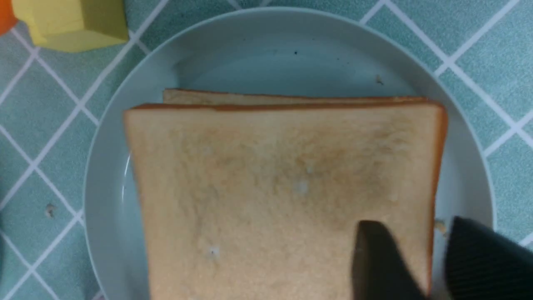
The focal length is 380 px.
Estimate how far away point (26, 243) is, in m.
0.226
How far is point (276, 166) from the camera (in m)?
0.140
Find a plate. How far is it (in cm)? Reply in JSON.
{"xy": [105, 187], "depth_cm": 19.7}
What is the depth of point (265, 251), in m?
0.146
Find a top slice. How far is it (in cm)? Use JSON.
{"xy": [270, 191], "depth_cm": 14.2}
